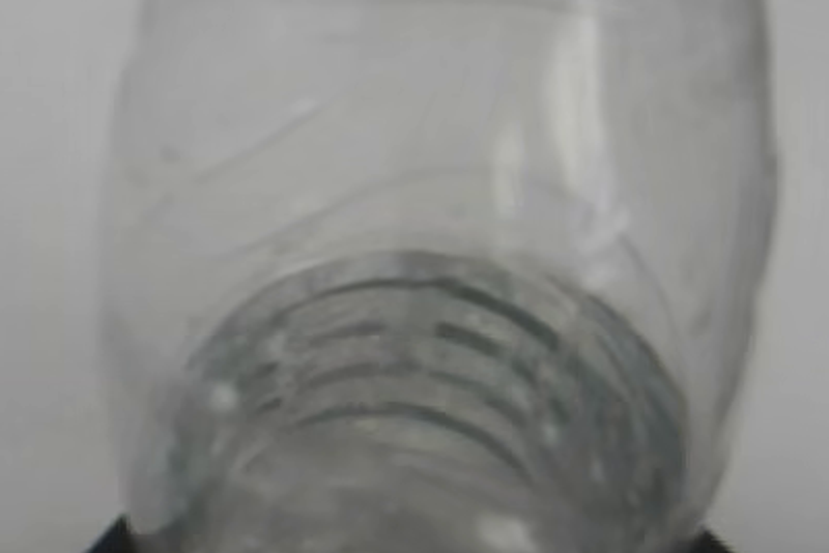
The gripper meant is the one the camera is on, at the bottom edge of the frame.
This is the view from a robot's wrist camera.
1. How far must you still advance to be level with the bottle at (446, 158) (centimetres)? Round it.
About 16 cm.
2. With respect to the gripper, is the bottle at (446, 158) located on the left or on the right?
Right.
